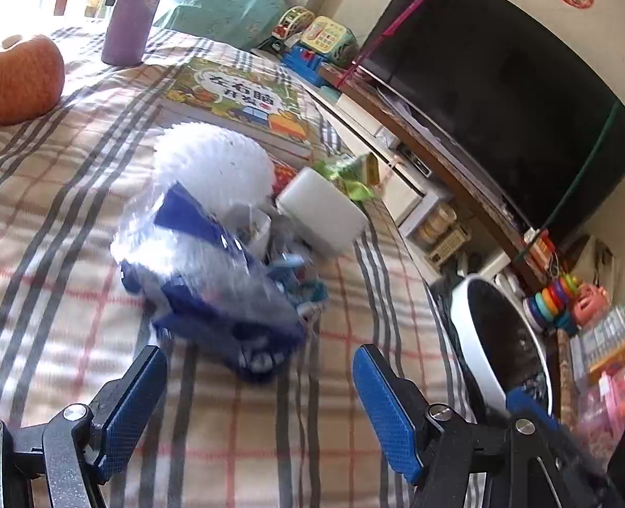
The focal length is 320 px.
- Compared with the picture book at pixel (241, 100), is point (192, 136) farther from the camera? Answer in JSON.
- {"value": false}
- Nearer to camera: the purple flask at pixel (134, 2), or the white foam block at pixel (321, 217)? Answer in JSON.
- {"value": "white foam block"}
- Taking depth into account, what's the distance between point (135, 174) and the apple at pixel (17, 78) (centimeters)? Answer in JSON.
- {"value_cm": 14.6}
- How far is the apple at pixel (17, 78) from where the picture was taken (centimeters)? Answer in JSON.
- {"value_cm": 14.5}
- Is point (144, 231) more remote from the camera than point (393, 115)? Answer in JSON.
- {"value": false}
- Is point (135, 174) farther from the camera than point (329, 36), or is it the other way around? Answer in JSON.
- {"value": "point (329, 36)"}
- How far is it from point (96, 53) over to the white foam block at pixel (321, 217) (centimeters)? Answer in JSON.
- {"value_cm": 42.9}
